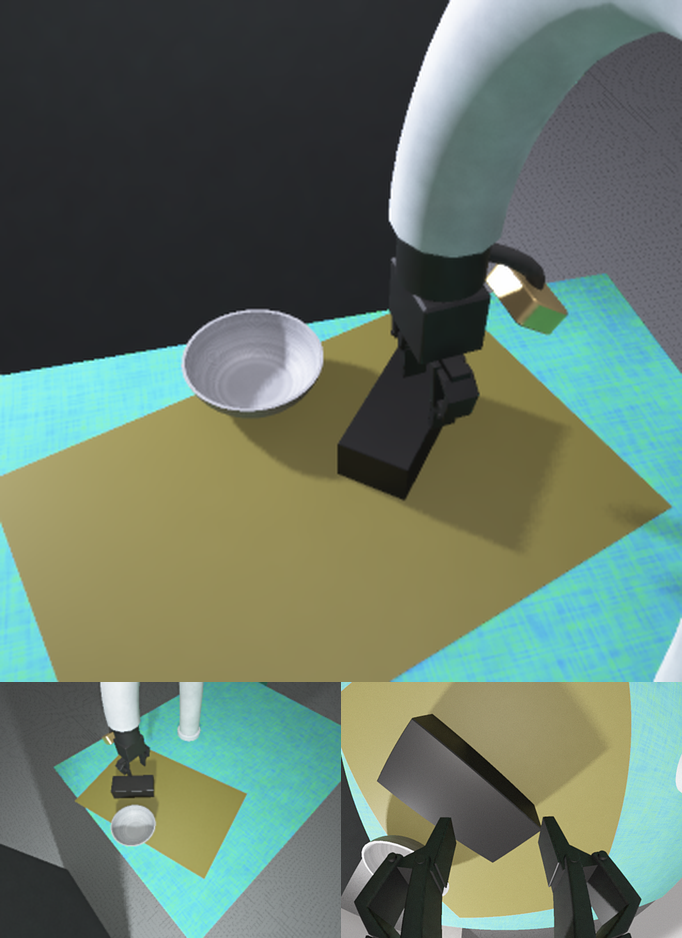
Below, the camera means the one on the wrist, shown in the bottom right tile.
From the lens, the box at pixel column 458, row 789 is about 12.1 centimeters away.
The scene depth at pixel column 606, row 715 is 13.3 centimeters.
The picture puts pixel column 443, row 703 at a depth of 11.9 centimeters.
The vector from pixel column 606, row 715 to pixel column 627, row 708 has a length of 2.9 centimeters.
